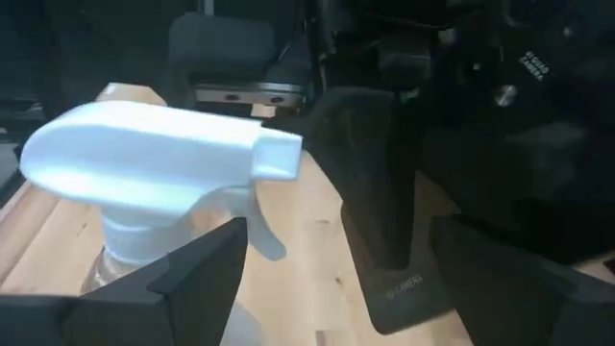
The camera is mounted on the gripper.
Input: Ranking point (244, 291) and point (355, 26) by distance from the camera, which comes out farther?
[a] point (355, 26) [b] point (244, 291)
Output: b
Input: Now find how far point (361, 67) is from point (355, 26).
Output: 1.8 cm
Input: Measure point (113, 127) to point (217, 182), straight line.
[a] 3.2 cm [b] 4.7 cm
Output: a
Input: What's the depth to point (113, 127)?
[a] 41.8 cm [b] 19.1 cm [c] 4.0 cm [d] 8.8 cm
Output: d
Input: Depth-wise, how much farther is point (217, 182) than point (118, 283)?
[a] 1.8 cm [b] 0.9 cm [c] 6.5 cm [d] 3.4 cm
Output: d
